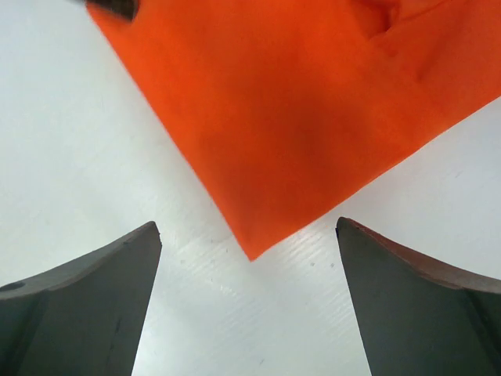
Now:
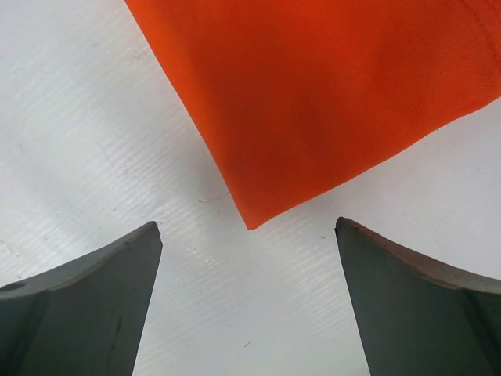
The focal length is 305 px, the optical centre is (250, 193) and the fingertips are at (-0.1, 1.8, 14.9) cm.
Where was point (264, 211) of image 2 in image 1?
[264, 240]
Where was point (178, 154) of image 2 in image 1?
[192, 208]
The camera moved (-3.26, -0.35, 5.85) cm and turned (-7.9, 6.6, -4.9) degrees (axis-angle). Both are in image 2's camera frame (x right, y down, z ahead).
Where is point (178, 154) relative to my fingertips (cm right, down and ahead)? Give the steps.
In image 1: (192, 208)
Lens distortion: small
Corrected for the turn = (192, 208) rotated by (7.9, -6.6, 4.9) degrees = (155, 159)
Disparity in x = 155 - 178 = -23 px
Pixels from centre = 155 - 250 = -95 px
Depth = (focal length * move right - pixels from centre * move ahead) / disparity = (305 * (-3.26) - (-95) * 5.85) / (-23) = (-994.3 - (-555.75)) / (-23) = -438.55 / (-23) = 19.1 cm
Right of the camera = (x - centre x) * depth / focal length = (178 - 250) * 19.1 / 305 = -4.5 cm
Down from the camera = (y - centre y) * depth / focal length = (154 - 193) * 19.1 / 305 = -2.4 cm
Offset = (right, down, depth) - fingertips = (-4.5, -2.4, 19.1) - (-0.1, 1.8, 14.9) = (-4.4, -4.2, 4.2) cm
Between the fingers? no
